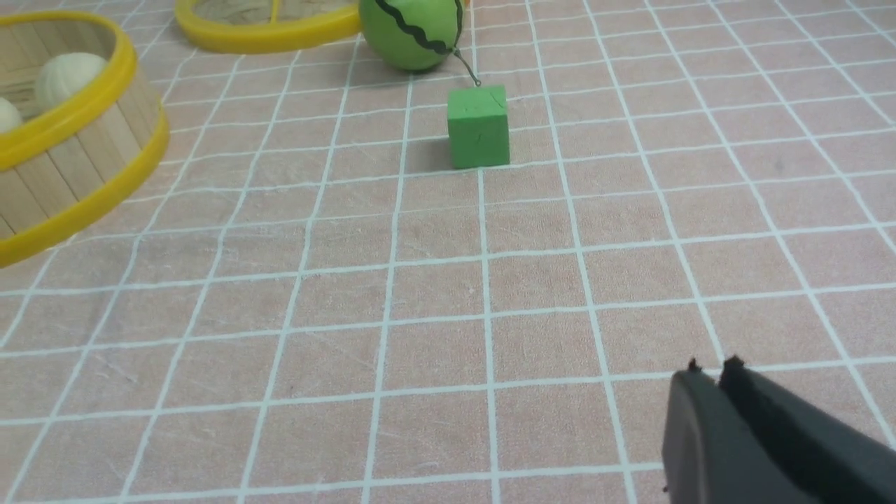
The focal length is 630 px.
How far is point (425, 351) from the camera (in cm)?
28.4
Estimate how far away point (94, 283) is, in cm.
34.4
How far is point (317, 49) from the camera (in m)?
0.531
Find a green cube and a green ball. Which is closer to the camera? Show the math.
Green cube: pixel (477, 103), depth ≈ 37.2 cm
Green ball: pixel (411, 29), depth ≈ 43.8 cm
Depths: 37.2 < 43.8
Closer to the camera: green cube
